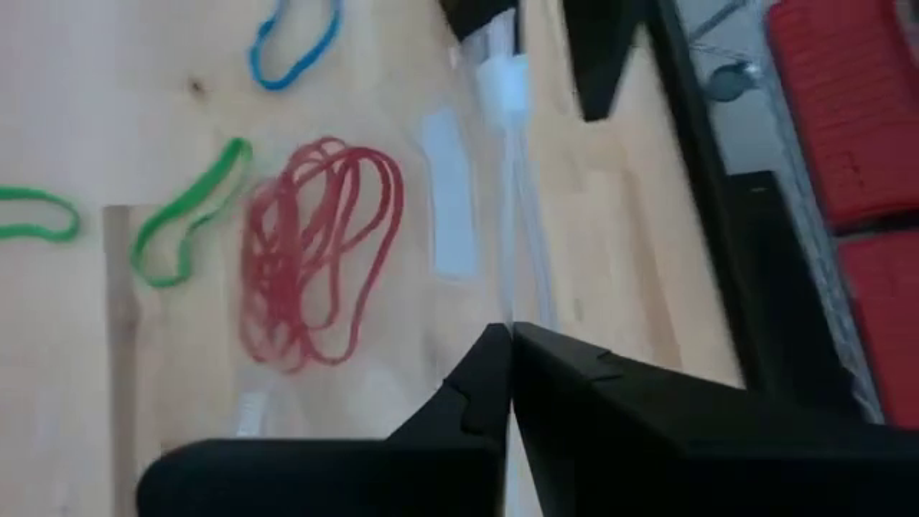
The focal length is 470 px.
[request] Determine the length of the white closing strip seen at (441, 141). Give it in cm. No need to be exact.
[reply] 10 centimetres
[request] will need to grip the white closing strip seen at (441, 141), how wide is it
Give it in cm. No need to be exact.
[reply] 2 centimetres
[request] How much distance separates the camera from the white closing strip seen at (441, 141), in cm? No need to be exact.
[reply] 27 centimetres
